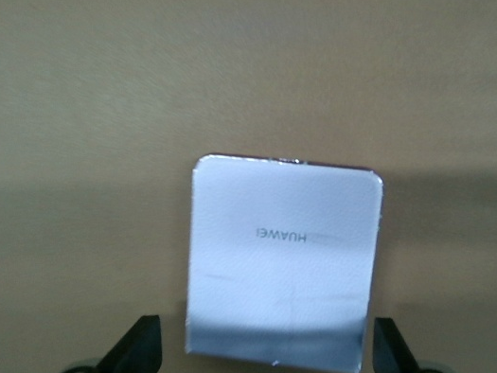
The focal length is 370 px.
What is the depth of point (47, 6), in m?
0.15
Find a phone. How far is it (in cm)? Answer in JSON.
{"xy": [284, 263], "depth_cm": 14.7}
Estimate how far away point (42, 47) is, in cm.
15.4
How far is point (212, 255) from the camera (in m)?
0.15
